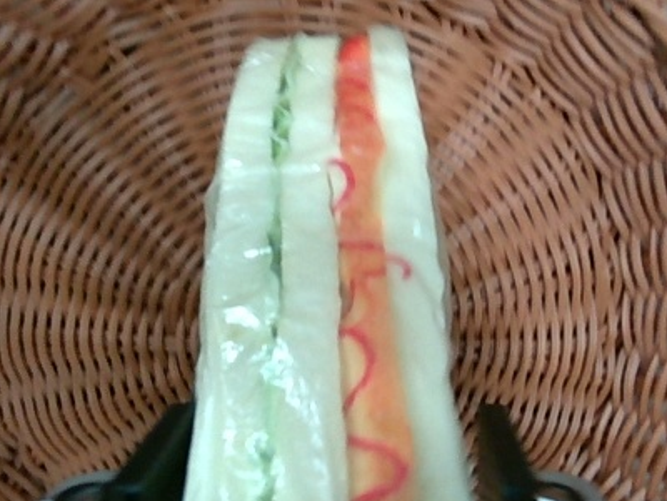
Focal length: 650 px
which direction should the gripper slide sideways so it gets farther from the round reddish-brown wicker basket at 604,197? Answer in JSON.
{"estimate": "left"}
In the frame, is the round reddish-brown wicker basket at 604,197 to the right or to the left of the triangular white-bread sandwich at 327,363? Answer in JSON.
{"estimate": "right"}
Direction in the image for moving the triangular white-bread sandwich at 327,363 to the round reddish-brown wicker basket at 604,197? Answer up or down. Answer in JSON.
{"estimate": "up"}
